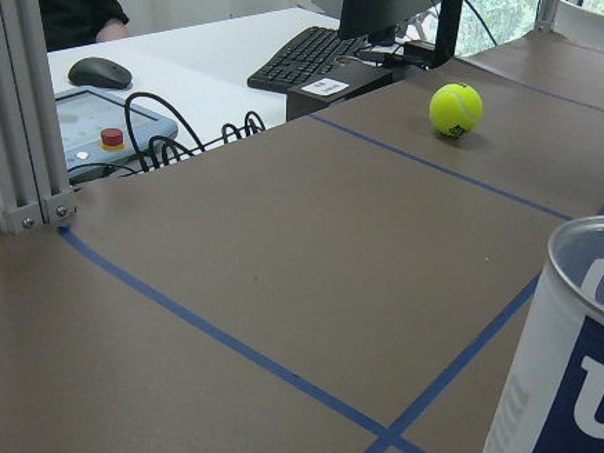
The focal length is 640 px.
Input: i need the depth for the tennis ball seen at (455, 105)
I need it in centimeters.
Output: 76cm
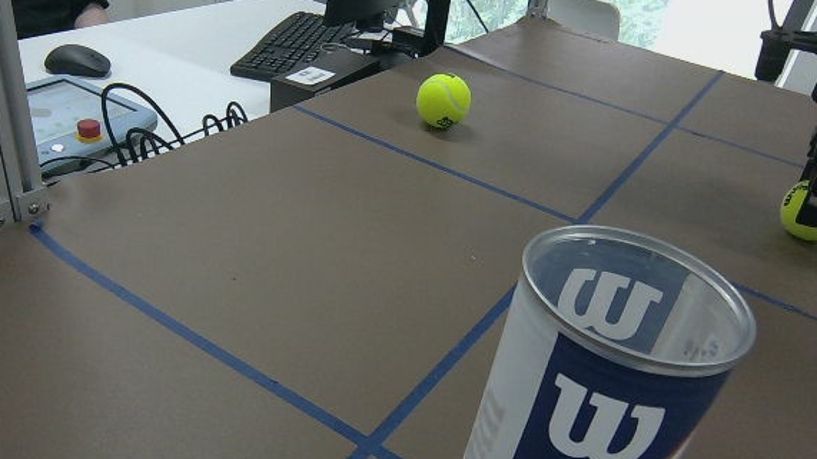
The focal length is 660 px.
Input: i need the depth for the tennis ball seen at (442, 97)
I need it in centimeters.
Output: 83cm
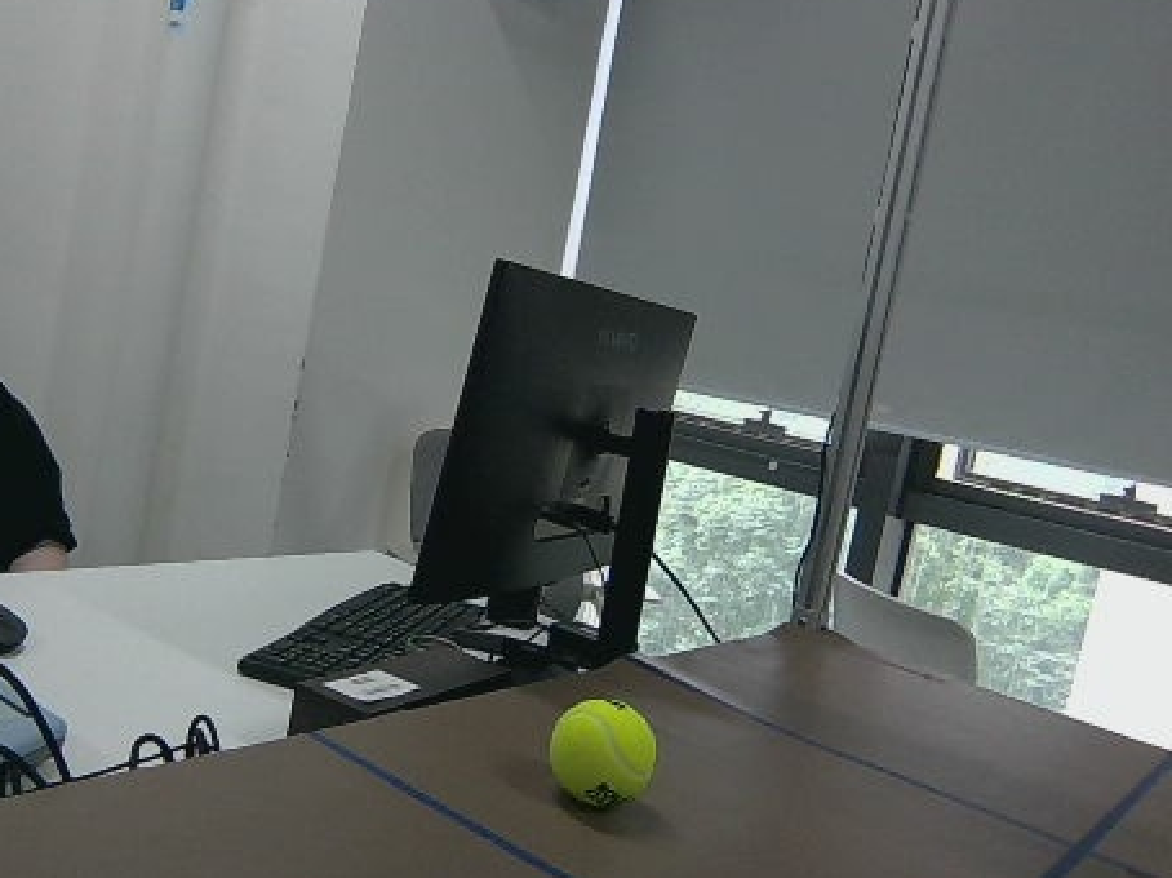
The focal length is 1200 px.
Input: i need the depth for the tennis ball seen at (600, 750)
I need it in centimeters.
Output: 76cm
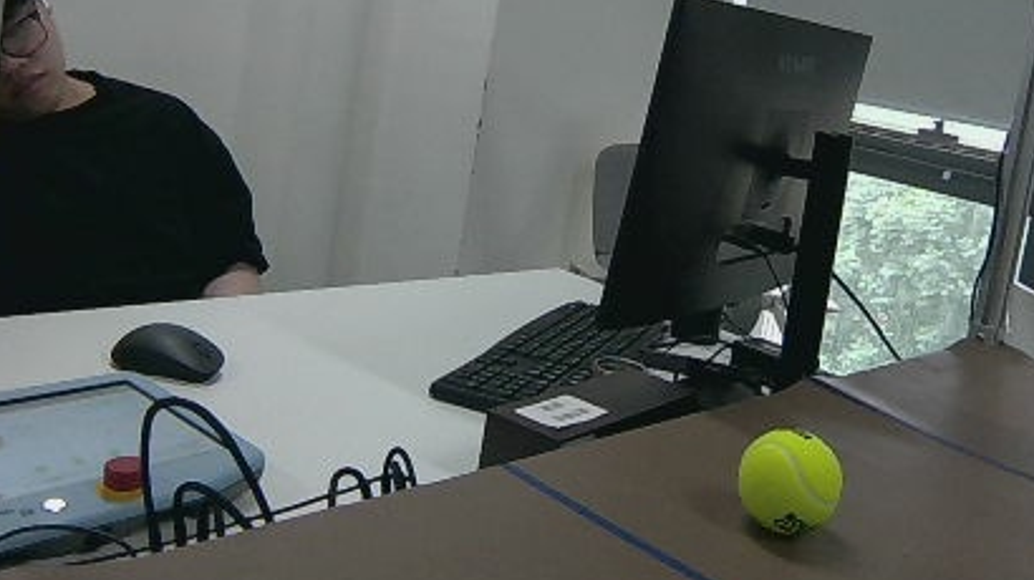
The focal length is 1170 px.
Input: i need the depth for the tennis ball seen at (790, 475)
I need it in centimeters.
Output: 76cm
